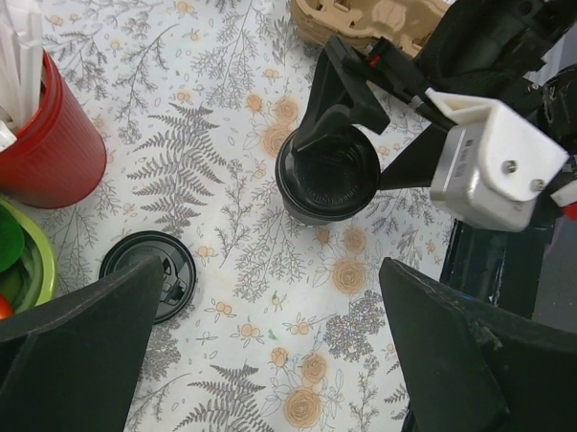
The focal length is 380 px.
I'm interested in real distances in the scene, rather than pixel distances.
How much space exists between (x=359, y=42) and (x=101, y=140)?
11.65 inches

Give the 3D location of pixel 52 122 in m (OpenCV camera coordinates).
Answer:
(-0.166, -0.065, 0.256)

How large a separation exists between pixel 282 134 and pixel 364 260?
0.570ft

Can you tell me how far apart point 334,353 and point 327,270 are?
3.52 inches

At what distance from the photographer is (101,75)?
1.332ft

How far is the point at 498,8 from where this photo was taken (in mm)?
199

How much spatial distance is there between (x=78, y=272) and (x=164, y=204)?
4.23 inches

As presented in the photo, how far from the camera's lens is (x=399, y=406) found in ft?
1.339

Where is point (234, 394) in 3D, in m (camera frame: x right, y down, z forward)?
(-0.054, 0.180, 0.373)

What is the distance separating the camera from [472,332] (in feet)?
0.273

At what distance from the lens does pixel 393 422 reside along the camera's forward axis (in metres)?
0.403

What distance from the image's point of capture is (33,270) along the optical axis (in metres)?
0.303

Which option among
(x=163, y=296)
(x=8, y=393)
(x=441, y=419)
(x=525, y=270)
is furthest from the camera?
(x=525, y=270)

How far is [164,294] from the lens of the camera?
0.369 meters

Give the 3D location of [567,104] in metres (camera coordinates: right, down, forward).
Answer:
(0.284, -0.113, 0.390)

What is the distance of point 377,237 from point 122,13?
392 millimetres

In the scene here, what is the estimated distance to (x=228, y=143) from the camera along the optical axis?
16.66 inches

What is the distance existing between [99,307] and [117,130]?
0.352 metres

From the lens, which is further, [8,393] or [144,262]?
[144,262]

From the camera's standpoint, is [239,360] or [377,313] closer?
[239,360]

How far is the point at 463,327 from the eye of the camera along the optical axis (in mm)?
87

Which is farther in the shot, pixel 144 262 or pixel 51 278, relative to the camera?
pixel 51 278

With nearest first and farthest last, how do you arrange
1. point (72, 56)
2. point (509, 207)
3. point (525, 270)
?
1. point (509, 207)
2. point (72, 56)
3. point (525, 270)
